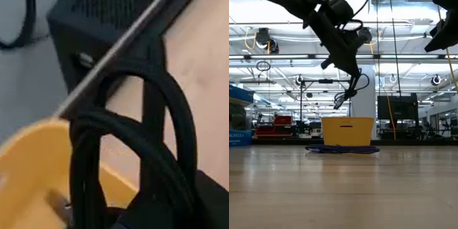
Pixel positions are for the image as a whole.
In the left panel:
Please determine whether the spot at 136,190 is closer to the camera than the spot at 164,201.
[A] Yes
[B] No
[B] No

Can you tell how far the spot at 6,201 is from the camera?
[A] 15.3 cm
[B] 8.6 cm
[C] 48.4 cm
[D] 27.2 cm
[D] 27.2 cm

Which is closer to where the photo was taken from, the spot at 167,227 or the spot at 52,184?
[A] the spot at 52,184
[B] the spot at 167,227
[B] the spot at 167,227

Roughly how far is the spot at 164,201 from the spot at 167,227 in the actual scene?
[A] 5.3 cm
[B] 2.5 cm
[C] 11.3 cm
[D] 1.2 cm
[D] 1.2 cm

